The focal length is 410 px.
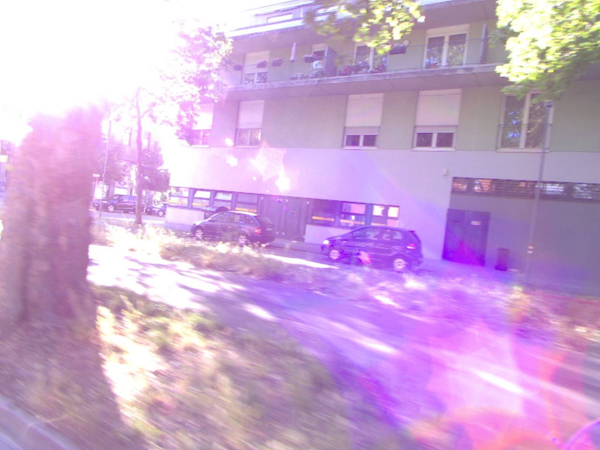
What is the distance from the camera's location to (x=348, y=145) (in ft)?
73.1

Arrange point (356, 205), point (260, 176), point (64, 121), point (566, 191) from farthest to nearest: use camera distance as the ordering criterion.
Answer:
point (260, 176) > point (356, 205) > point (566, 191) > point (64, 121)

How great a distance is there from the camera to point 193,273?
7716mm

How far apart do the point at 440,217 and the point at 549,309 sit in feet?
43.4

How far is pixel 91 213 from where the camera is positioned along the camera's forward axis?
4.06 meters

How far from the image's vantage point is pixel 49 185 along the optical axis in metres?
3.68

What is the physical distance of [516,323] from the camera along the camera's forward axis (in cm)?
600

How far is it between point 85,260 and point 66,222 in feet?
1.35

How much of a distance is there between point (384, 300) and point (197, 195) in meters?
23.0

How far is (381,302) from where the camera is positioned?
6.74 meters

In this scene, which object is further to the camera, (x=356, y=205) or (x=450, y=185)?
(x=356, y=205)

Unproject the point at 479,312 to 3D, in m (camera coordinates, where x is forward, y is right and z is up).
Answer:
(6.02, 2.63, -1.23)

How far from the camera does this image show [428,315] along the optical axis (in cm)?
619

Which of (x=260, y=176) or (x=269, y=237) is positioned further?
(x=260, y=176)

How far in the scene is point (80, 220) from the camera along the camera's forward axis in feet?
12.8

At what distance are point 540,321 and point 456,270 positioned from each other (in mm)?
10923

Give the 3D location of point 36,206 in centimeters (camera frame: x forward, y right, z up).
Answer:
(369, -234, 15)

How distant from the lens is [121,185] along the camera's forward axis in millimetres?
47937

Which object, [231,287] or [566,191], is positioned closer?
[231,287]

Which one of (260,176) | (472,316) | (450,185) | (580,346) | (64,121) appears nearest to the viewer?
(64,121)

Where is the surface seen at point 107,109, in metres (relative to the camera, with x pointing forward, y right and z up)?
(4.04, -1.88, 1.08)

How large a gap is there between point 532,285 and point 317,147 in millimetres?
12854

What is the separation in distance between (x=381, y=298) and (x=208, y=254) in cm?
505
